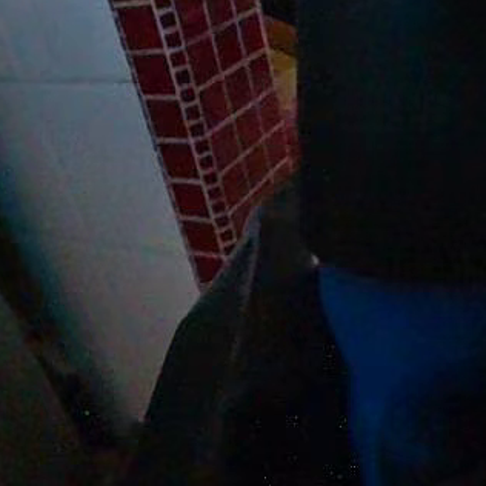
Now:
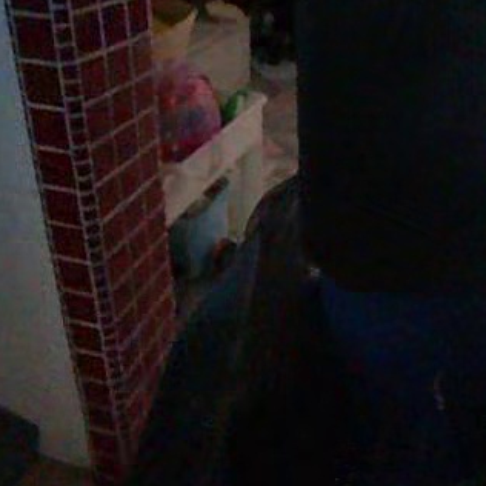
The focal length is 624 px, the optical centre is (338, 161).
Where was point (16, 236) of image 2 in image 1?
[173, 294]
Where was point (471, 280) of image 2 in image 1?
on the gripper
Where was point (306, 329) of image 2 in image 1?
on the gripper
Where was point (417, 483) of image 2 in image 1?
on the gripper
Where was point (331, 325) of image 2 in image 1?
on the gripper
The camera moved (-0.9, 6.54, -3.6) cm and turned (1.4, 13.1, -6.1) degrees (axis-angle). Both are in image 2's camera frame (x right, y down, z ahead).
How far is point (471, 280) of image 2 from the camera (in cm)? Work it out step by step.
In image 1: it moves with the camera, so can't triangulate
Depth ≈ 6.2 cm
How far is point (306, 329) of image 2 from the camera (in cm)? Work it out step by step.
In image 1: it moves with the camera, so can't triangulate
Depth ≈ 6.5 cm
